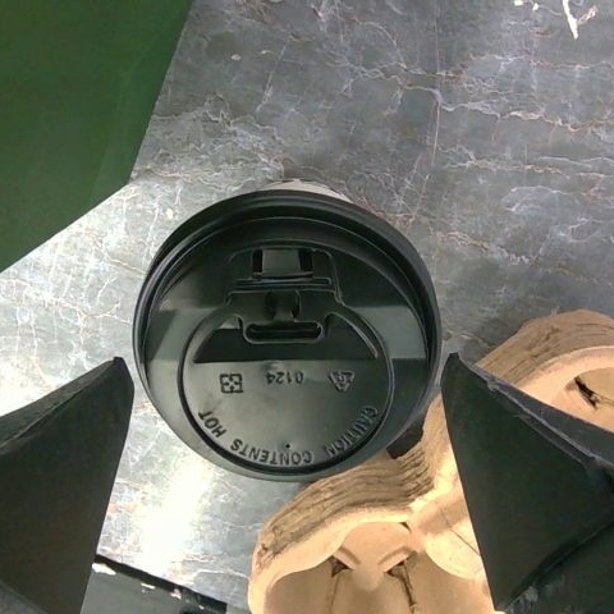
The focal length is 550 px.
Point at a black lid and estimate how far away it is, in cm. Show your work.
Position in the image: (288, 329)
Endpoints: (134, 335), (439, 335)
Size in the image = 439 - 134 = 305 px
True size ≈ 8.4 cm
Distance = focal length · true size / size in the image = 550 · 8.4 / 305 = 15.1 cm
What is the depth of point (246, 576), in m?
0.349
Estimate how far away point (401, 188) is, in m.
0.249
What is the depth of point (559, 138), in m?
0.238
